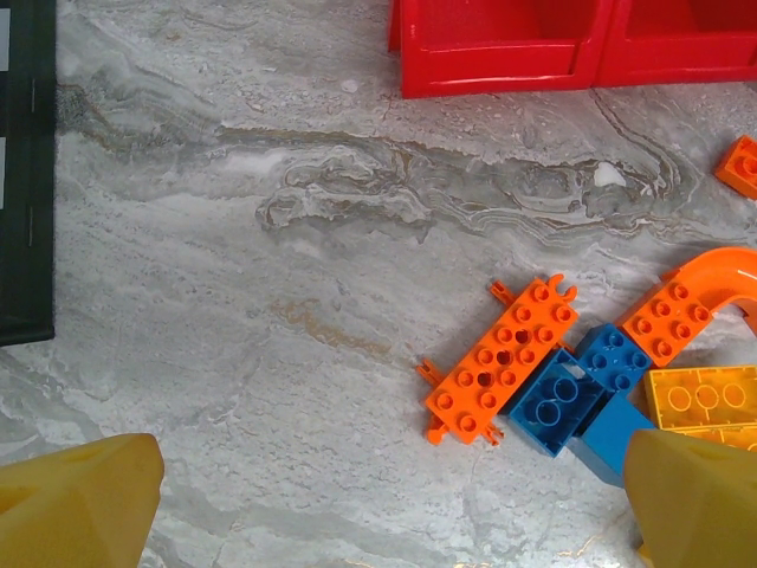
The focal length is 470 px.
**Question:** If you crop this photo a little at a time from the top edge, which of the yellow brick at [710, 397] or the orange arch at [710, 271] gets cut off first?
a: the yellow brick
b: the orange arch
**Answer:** b: the orange arch

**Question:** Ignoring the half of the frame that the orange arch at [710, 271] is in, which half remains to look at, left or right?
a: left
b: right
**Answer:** a: left

